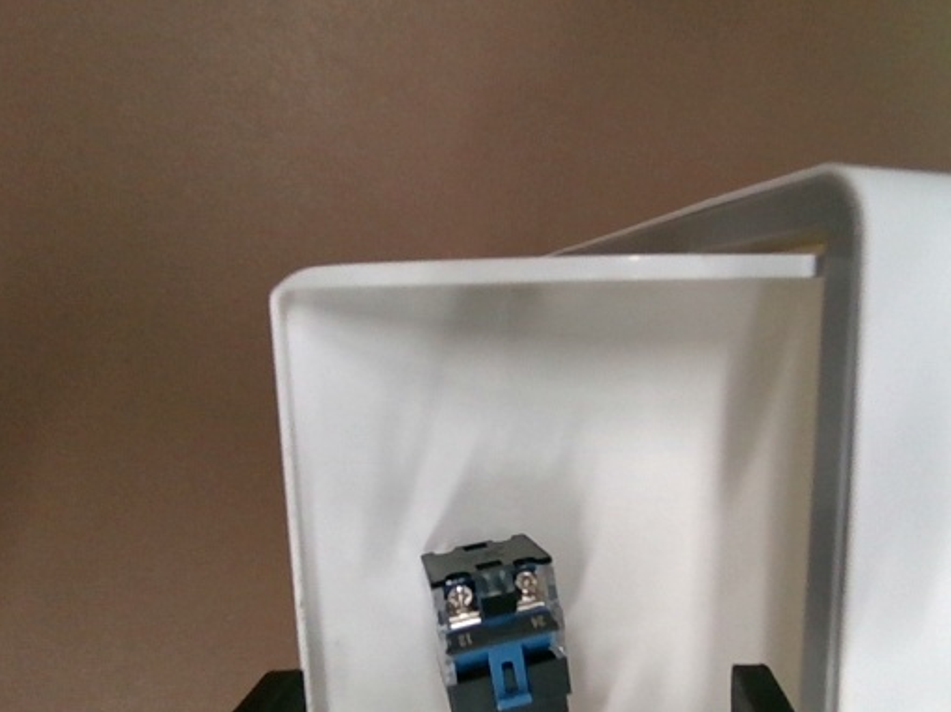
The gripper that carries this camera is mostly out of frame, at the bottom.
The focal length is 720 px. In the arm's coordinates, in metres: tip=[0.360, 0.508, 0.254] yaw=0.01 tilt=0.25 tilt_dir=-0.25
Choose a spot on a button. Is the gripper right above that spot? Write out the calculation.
Button: pixel (509, 684)
Going straight down, the gripper lands at: (515, 668)
Gap right in the picture ≈ -0.002 m
Gap up in the picture ≈ -0.004 m
Picture right, in the arm's axes = (cos(yaw), sin(yaw)) = (cos(0.01), sin(0.01)) = (1.000, 0.010)
Picture up, in the arm's axes = (-sin(yaw), cos(yaw)) = (-0.010, 1.000)
Move = gap right × picture right + gap up × picture up = -0.002 × (1.000, 0.010) + (-0.004) × (-0.010, 1.000) = (-0.002, -0.004) m
Target = tip + move = (0.360, 0.508) + (-0.002, -0.004) = (0.358, 0.504) m
Length of the move = √((-0.002)² + (-0.004)²) = 0.004 m
Lined up (within 0.02 m)? 0.004 < 0.02, so yes
